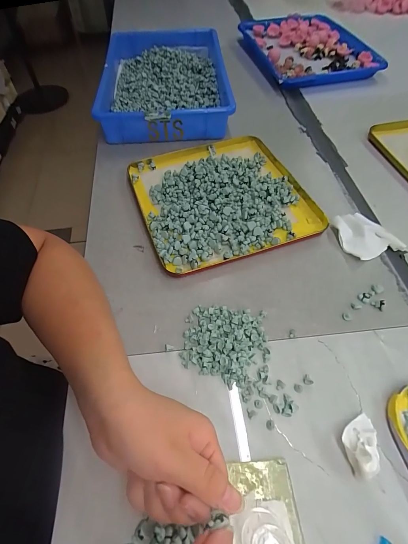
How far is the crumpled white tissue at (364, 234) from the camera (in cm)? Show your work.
Endpoints: (342, 215), (404, 251)
Actual span ~ 9.8 cm
Span in the image = sqrt((404 - 342)**2 + (251 - 215)**2) = 72 px
Focal length ~ 290 px
Depth = focal length * actual span / span in the image = 290 * 9.8 / 72 = 39.5 cm
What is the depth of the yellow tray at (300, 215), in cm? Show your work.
Endpoints: (145, 225), (295, 179)
Actual span ~ 24.4 cm
Span in the image = sqrt((295 - 145)**2 + (225 - 179)**2) = 157 px
Depth = focal length * actual span / span in the image = 290 * 24.4 / 157 = 45.1 cm
